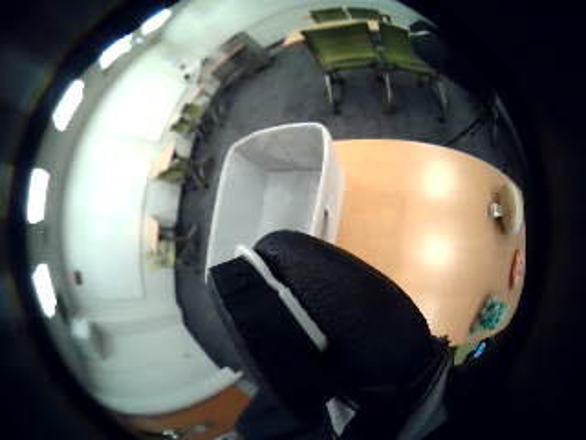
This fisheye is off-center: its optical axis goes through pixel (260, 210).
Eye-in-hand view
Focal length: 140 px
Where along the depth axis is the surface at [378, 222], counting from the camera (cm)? roughly 26.3 centimeters
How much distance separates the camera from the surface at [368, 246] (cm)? roughly 26.8 centimeters
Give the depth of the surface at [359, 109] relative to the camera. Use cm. roughly 96.1 centimeters
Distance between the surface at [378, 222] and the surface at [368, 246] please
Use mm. roughly 58 millimeters
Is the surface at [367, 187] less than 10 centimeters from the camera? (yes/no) no
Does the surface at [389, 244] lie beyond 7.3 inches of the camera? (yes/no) yes
